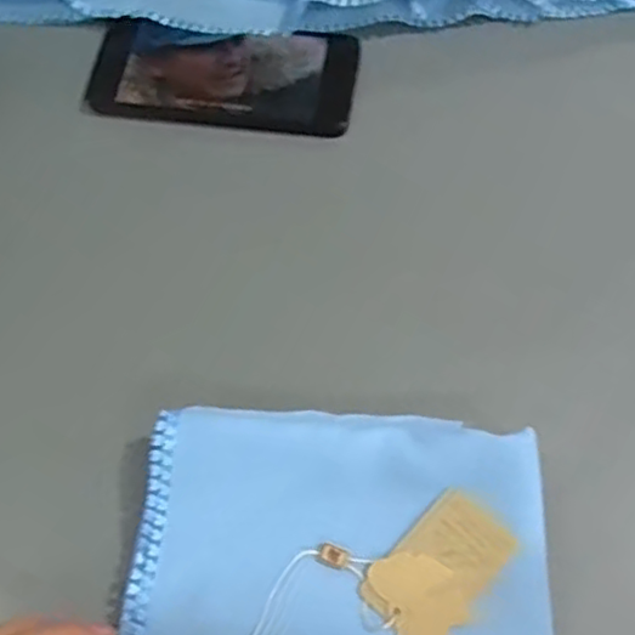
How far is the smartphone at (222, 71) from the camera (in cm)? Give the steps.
Edge pixels: (92, 68), (355, 87)
Physical size parallel to the image plane ≈ 16.8 cm
Apparent size = √((355 - 92)² + (87 - 68)²) = 264 px
Focal length ≈ 760 px
Depth = focal length · physical size / apparent size = 760 · 16.8 / 264 = 48.4 cm
